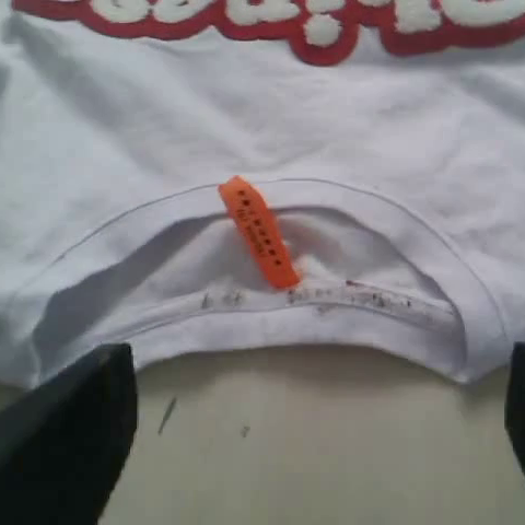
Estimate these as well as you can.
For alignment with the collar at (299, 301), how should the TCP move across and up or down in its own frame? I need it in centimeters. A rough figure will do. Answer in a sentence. The sideways and vertical offset from the gripper's axis to the collar at (299, 301) is 1 cm to the left and 3 cm down.
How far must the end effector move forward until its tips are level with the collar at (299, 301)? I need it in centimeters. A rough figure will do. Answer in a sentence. Depth-wise, along the approach, the collar at (299, 301) lies in front of the fingers by 10 cm.
